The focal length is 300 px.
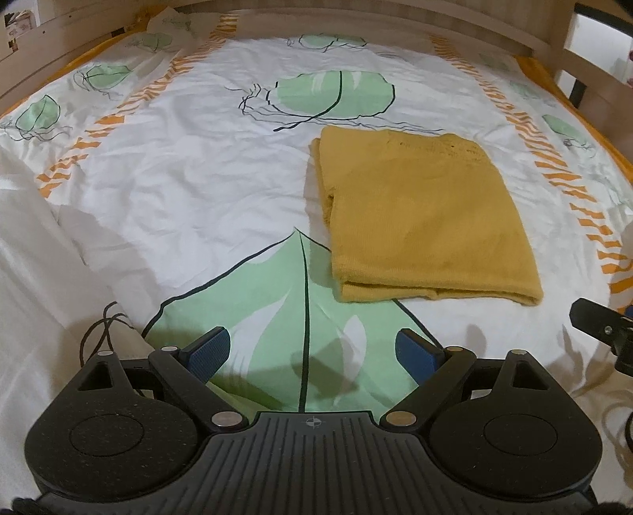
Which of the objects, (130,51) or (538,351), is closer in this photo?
(538,351)

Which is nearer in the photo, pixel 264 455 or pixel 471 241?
pixel 264 455

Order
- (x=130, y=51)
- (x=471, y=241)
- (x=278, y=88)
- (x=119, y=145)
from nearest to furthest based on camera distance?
(x=471, y=241)
(x=119, y=145)
(x=278, y=88)
(x=130, y=51)

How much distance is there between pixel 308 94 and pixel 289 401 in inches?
18.54

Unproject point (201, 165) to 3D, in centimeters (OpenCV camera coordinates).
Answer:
(-12.8, -11.6, 31.1)

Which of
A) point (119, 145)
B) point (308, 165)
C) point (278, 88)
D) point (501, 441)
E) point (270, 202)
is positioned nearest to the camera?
point (501, 441)

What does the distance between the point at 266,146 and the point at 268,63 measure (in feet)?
1.328

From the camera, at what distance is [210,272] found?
8.89 inches

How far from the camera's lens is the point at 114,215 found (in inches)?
10.30

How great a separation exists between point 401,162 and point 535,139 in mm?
369

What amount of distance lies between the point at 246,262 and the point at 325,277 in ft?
0.210

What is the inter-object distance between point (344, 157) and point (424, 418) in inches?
11.67

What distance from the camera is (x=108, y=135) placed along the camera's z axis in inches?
14.80

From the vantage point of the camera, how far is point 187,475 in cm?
4.2

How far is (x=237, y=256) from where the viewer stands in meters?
0.235

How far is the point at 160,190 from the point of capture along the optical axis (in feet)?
0.935

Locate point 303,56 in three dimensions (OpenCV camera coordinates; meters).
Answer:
(-0.023, -0.530, 0.610)

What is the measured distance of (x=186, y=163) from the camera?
315 mm

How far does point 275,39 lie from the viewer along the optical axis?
2.399 feet

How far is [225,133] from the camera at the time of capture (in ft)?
1.169

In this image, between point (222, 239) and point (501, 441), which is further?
point (222, 239)

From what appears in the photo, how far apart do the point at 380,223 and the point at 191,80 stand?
0.551 metres

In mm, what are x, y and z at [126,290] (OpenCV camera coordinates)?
(-155, 21, 210)
